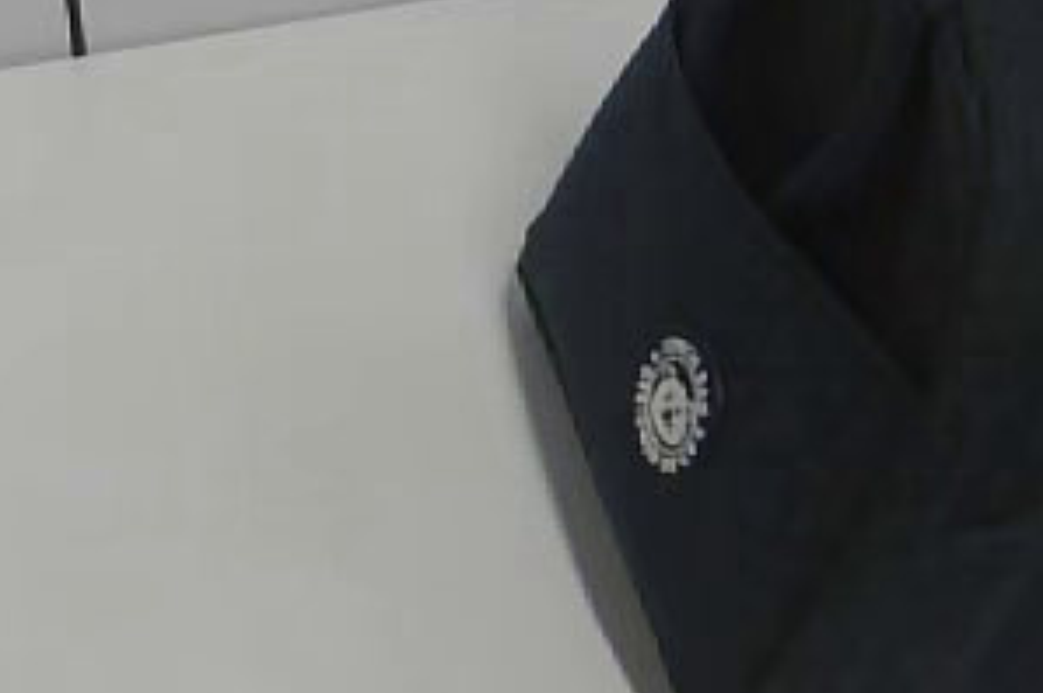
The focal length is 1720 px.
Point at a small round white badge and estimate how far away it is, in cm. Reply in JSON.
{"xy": [677, 379], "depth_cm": 44.0}
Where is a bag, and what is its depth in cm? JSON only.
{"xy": [995, 141], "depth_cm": 35.0}
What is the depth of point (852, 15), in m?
0.396
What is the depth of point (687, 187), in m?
0.445
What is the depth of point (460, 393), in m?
0.536
